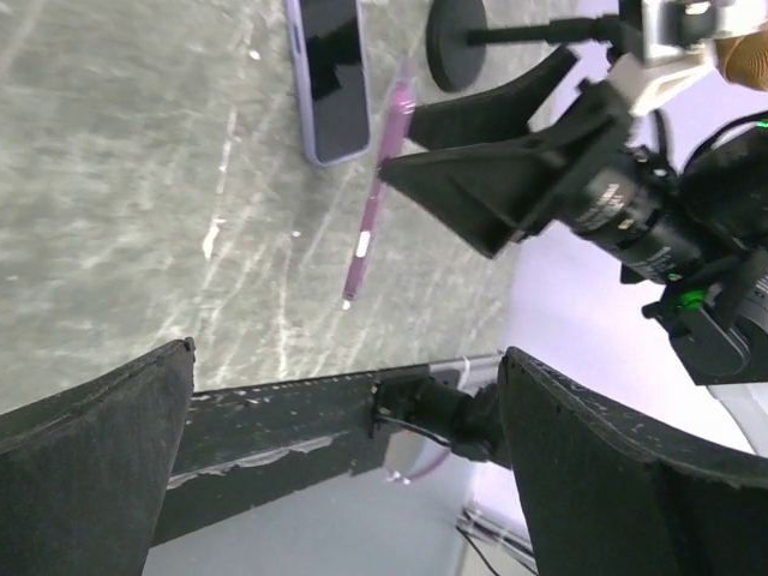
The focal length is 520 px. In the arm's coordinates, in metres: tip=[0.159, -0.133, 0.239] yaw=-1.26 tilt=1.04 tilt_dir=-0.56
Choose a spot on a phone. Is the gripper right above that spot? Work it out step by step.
Phone: pixel (327, 30)
Going straight down, the gripper lands at: (25, 244)
Gap right in the image ≈ 0.232 m
Gap up in the image ≈ 0.137 m
Image right, in the arm's axes = (cos(yaw), sin(yaw)) = (cos(-1.26), sin(-1.26)) = (0.306, -0.952)
Image up, in the arm's axes = (-sin(yaw), cos(yaw)) = (0.952, 0.306)
Move = gap right * image right + gap up * image up = 0.232 * (0.306, -0.952) + 0.137 * (0.952, 0.306) = (0.201, -0.179) m
New position = tip + move = (0.159, -0.133) + (0.201, -0.179) = (0.360, -0.312) m
Length of the move = sqrt(0.201^2 + (-0.179)^2) = 0.269 m
Lined up (within 0.02 m)? 0.269 >= 0.02, so no
